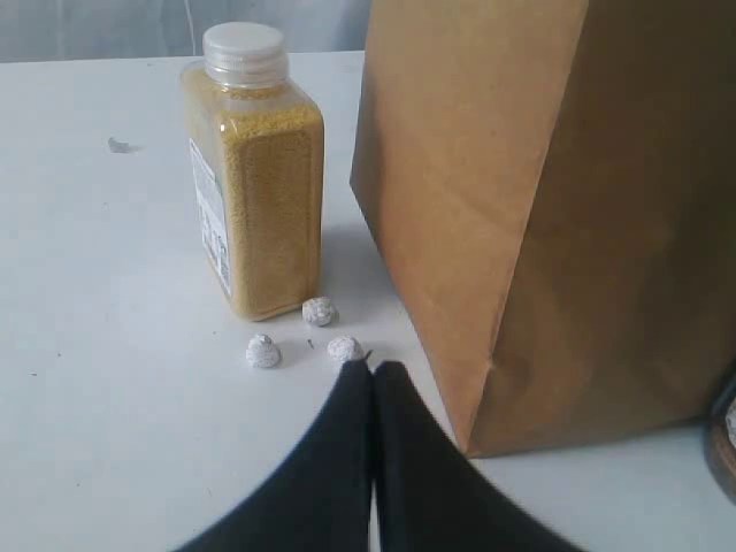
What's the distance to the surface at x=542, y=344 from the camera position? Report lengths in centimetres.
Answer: It's 23.3 centimetres away.
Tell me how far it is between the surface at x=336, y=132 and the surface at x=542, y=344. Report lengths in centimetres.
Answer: Just about 35.8 centimetres.
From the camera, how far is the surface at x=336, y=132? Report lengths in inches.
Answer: 21.3 inches, roughly.
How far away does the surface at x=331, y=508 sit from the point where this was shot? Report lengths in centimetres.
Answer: The camera is 6.7 centimetres from the surface at x=331, y=508.
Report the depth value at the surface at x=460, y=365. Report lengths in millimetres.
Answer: The surface at x=460, y=365 sits about 265 millimetres away.
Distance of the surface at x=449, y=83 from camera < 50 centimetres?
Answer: Yes
